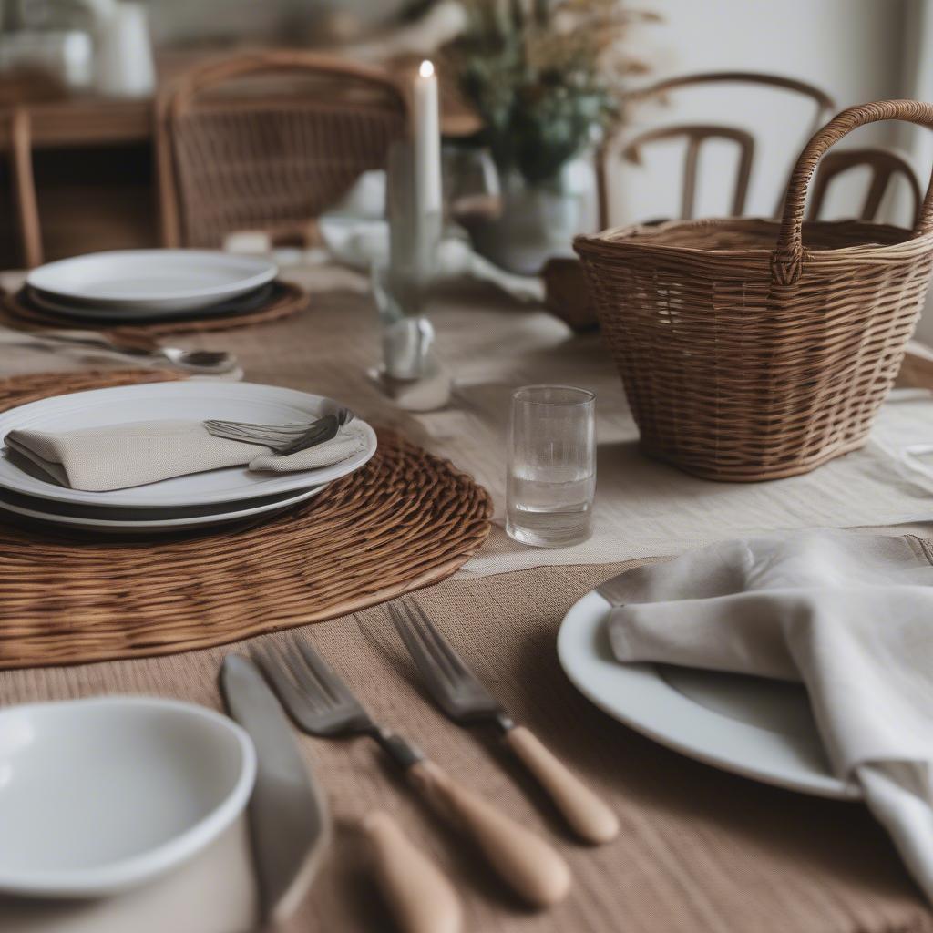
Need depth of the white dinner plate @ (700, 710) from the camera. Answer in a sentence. The camera is 30.3 in from the white dinner plate @ (700, 710).
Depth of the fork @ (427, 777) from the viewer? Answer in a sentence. I'd say 28.9 in.
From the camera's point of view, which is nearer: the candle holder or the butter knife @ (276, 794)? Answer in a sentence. I'd say the butter knife.
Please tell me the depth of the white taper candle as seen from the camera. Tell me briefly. Depth: 53.7 in.
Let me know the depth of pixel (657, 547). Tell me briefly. 39.6 in.
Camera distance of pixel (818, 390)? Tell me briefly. 42.8 in, roughly.
